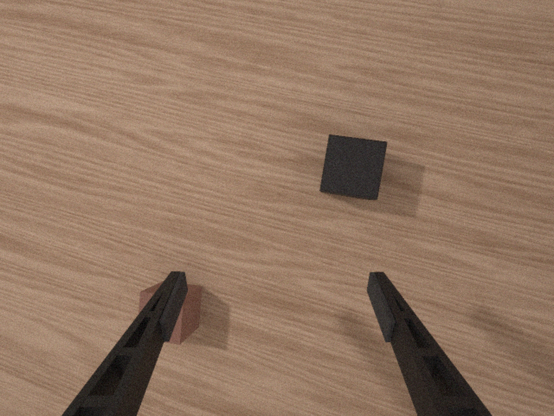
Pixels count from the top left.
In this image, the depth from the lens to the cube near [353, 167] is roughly 0.183 meters.
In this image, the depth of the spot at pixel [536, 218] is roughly 0.198 meters.
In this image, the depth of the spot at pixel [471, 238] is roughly 0.204 meters.
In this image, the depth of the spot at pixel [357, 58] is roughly 0.215 meters.
